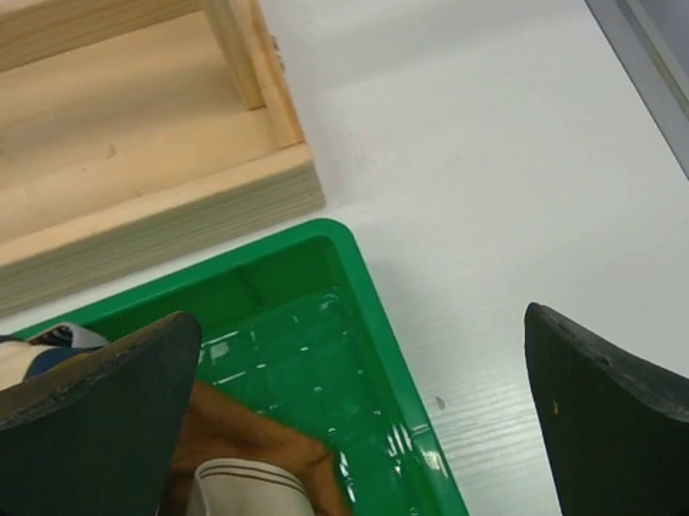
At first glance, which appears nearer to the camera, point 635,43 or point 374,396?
point 374,396

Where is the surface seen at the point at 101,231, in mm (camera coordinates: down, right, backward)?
(-15, -139, -331)

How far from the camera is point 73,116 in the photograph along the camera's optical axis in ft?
1.442

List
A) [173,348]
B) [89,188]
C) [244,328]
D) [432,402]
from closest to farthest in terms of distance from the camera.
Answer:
[173,348]
[432,402]
[244,328]
[89,188]

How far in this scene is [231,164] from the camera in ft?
1.310

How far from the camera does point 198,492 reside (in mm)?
258

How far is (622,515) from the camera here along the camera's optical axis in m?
0.088

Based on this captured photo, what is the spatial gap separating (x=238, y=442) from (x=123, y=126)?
260mm

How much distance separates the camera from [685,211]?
1.123ft

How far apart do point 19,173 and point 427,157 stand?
11.66 inches

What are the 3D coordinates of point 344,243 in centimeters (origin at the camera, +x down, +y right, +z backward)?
(-0.8, 0.0, -29.5)

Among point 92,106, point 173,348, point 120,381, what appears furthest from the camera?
point 92,106

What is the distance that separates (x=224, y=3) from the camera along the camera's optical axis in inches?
13.45

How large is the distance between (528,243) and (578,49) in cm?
17.3

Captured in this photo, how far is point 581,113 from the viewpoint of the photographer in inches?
15.19

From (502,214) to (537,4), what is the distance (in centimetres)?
19.8

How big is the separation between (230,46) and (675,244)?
309 millimetres

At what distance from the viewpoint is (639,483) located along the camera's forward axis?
0.082 m

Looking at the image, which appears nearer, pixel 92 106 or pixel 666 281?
pixel 666 281

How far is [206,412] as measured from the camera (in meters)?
0.306

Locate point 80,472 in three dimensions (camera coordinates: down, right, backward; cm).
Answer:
(3.5, -4.3, -9.4)

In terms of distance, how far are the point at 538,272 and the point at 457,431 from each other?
108 mm

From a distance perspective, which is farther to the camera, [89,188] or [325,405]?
[89,188]
